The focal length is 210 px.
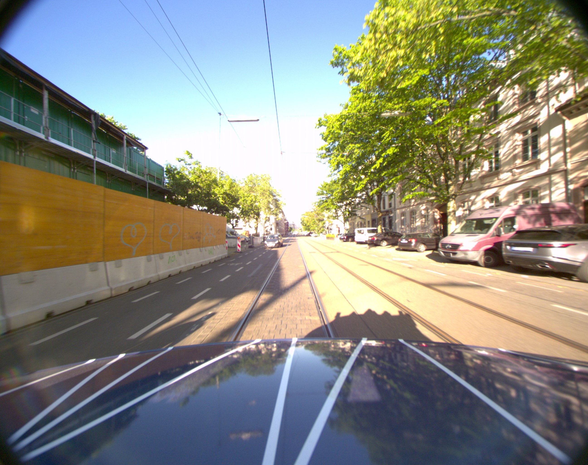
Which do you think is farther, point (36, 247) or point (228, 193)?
point (228, 193)

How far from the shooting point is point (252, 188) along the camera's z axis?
6705 cm

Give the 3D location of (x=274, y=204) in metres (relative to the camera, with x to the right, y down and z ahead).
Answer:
(-6.84, -10.28, 69.82)

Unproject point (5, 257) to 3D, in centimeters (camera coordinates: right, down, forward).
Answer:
(-520, 41, 370)

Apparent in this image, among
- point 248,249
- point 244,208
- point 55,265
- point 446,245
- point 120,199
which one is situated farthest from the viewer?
point 244,208

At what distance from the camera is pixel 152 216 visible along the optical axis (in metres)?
7.57

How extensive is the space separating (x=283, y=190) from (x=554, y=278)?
66593mm

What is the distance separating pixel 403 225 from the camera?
88.9 feet

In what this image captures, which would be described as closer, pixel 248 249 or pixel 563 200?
pixel 563 200

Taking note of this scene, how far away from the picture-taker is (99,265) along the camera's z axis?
549 cm

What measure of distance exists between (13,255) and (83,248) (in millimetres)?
1269

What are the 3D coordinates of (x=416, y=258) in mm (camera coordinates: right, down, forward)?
(7445, 1435, 12689)

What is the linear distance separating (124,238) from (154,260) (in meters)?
1.64

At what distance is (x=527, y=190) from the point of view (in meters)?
12.5

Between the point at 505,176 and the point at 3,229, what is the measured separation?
71.8 ft

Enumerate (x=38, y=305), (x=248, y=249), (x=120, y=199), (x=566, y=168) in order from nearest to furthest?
(x=38, y=305), (x=120, y=199), (x=566, y=168), (x=248, y=249)

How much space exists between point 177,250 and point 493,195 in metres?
20.2

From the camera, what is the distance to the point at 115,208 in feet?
19.7

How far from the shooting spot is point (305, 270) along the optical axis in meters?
9.09

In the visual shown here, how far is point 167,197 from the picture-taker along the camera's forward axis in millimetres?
22808

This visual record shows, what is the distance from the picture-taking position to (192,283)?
7.60 meters

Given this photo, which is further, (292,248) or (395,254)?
(292,248)

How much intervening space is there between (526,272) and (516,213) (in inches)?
105
